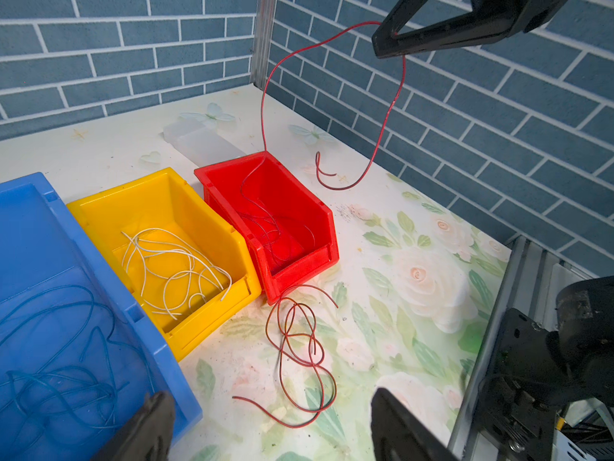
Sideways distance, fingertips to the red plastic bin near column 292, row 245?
right 1.3 in
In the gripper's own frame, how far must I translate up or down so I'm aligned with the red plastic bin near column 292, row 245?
down 3.2 in
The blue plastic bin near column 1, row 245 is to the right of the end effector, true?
no
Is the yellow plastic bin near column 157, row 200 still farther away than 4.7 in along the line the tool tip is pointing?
yes
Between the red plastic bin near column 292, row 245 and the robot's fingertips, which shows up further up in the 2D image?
the red plastic bin near column 292, row 245
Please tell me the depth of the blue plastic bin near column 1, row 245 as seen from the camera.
9.2 in
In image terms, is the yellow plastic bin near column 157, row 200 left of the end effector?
yes
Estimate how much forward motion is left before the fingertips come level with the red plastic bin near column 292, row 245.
10.8 in
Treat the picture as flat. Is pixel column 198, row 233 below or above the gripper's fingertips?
above
